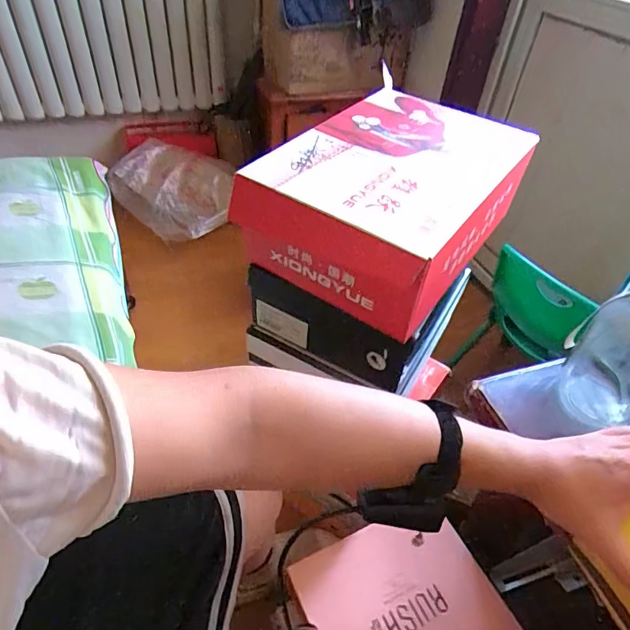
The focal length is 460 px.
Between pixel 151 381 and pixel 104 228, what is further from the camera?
pixel 104 228

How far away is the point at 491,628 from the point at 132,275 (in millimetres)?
1473

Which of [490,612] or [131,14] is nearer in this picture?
[490,612]

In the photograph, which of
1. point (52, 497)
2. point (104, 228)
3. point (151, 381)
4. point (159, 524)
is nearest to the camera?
point (52, 497)

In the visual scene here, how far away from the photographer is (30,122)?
1565 mm

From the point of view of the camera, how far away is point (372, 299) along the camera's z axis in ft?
1.562

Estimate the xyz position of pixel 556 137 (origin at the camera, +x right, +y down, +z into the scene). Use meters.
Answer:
(0.685, -0.503, 1.296)

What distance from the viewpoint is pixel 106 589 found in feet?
1.380

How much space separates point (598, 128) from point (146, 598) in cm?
139.1

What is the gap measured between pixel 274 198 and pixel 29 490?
341 millimetres

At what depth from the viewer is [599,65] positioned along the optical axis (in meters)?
1.137

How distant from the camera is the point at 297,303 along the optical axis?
56.7 centimetres

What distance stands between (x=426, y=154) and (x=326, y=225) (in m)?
0.179

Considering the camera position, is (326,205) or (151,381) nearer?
(151,381)

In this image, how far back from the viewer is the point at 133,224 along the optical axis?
1.630 m

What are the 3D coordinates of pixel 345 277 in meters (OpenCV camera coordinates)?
(0.032, -0.040, 0.480)

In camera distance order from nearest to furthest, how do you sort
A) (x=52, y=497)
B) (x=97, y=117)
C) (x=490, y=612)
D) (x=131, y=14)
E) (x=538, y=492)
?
(x=52, y=497), (x=538, y=492), (x=490, y=612), (x=131, y=14), (x=97, y=117)

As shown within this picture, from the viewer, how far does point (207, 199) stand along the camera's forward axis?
1.732 metres

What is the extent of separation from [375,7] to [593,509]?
5.234 ft

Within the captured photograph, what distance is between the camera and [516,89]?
1.590 metres

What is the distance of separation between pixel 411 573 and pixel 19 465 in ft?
2.365

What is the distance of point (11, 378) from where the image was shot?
0.719ft

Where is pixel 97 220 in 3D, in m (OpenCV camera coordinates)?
(-0.501, -0.217, 1.050)
